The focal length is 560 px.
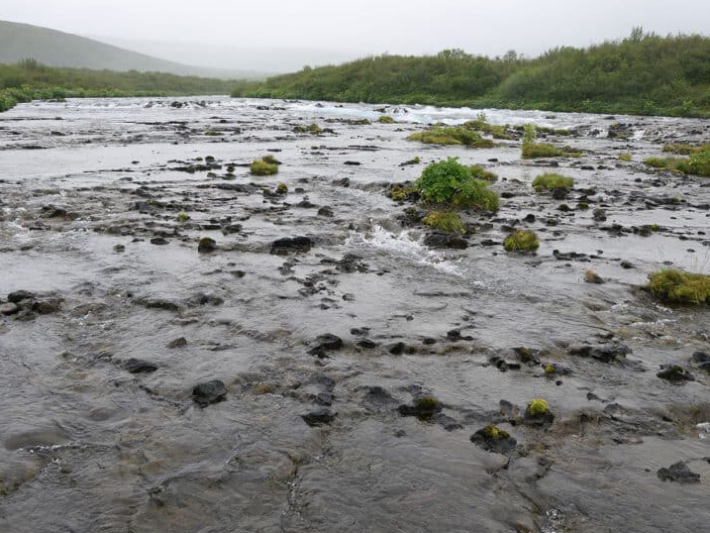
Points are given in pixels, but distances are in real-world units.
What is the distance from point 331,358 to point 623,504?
14.3 feet

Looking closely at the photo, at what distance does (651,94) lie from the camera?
57549mm

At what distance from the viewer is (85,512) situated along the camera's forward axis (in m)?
5.37

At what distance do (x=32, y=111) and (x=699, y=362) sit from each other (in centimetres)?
5911

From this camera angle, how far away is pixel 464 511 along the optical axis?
564cm

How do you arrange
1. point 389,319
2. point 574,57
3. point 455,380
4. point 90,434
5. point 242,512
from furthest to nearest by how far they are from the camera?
point 574,57 → point 389,319 → point 455,380 → point 90,434 → point 242,512

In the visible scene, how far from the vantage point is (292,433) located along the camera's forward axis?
6.76 metres

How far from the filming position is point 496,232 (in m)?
16.0

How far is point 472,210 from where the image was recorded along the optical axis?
18.2m

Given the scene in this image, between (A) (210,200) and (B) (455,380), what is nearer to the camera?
(B) (455,380)

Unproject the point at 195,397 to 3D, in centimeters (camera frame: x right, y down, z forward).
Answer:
(-212, 175, 741)

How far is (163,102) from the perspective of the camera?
6981cm

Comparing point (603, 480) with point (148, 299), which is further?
point (148, 299)

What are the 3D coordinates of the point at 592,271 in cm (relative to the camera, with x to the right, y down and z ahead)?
(523, 13, 1254)

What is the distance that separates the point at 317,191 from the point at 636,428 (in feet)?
50.0

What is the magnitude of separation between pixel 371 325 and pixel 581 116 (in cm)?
5170

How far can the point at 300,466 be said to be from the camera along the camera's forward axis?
20.4 ft

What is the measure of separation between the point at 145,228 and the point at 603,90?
193ft

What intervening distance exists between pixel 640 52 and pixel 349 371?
227 feet

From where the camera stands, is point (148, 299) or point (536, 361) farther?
point (148, 299)

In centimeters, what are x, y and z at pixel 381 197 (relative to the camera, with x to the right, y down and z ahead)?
(92, -238, 1964)

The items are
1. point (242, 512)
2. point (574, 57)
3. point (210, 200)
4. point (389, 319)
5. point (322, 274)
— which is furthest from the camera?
point (574, 57)

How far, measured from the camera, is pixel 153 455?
20.4 ft
